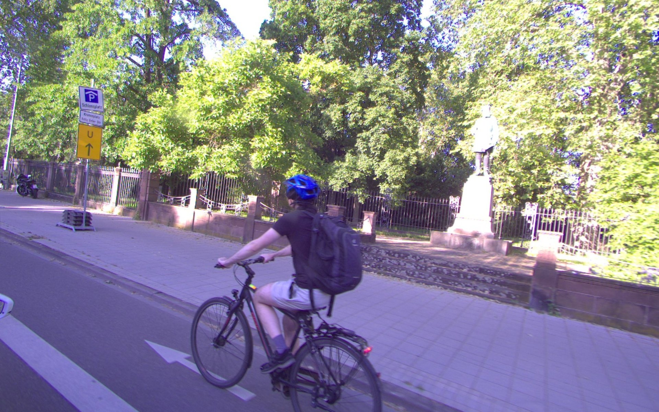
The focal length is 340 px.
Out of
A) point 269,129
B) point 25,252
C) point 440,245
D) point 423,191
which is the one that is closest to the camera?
point 25,252

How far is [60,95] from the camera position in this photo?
16.0m

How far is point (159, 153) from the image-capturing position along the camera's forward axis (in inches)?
471

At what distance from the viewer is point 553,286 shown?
6.34m

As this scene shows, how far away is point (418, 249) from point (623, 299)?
550 cm

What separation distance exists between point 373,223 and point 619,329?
6.43 m

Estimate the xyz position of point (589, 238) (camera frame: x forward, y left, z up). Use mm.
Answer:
(20141, -15358, -1353)

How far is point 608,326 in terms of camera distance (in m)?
5.92

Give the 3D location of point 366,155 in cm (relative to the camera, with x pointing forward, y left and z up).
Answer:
(2466, -256, 422)

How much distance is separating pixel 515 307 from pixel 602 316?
4.45 feet

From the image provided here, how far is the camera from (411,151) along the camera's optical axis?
77.2ft

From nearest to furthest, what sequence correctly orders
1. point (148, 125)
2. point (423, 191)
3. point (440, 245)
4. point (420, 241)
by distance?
point (148, 125), point (440, 245), point (420, 241), point (423, 191)

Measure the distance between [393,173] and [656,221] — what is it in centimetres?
1564

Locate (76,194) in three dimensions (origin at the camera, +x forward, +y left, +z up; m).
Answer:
(17.09, 12.82, 1.00)

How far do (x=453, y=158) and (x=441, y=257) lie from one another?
220 ft

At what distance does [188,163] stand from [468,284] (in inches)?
376

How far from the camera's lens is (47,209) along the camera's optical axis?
14.3 meters

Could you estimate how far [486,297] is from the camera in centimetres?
699

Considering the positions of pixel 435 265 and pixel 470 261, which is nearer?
pixel 435 265

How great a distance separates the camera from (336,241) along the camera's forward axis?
2.15m

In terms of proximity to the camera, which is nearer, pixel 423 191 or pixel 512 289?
pixel 512 289

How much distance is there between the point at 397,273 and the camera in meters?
8.32

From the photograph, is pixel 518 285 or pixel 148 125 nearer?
pixel 518 285
